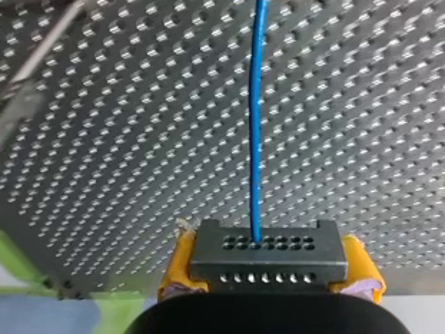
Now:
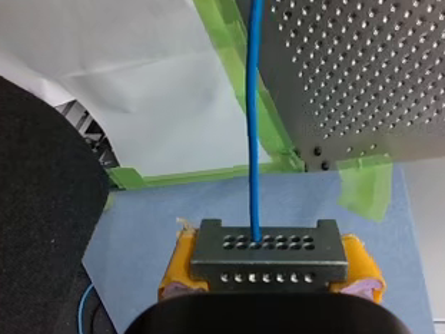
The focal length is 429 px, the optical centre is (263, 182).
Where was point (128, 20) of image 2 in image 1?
out of view
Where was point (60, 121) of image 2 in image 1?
out of view
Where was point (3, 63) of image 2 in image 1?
out of view
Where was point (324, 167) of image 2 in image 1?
[78, 297]
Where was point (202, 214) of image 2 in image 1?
out of view
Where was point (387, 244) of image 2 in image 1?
out of view
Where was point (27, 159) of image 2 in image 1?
out of view
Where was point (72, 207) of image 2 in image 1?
out of view
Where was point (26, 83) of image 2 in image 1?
out of view
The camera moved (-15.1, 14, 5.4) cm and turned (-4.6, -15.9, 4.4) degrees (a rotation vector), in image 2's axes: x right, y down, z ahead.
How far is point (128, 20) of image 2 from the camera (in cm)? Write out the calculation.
Match in image 1: out of view, so can't triangulate
Depth by eye: about 48.0 cm
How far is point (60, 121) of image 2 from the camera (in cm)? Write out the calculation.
Match in image 1: out of view, so can't triangulate
Depth by eye: about 63.6 cm
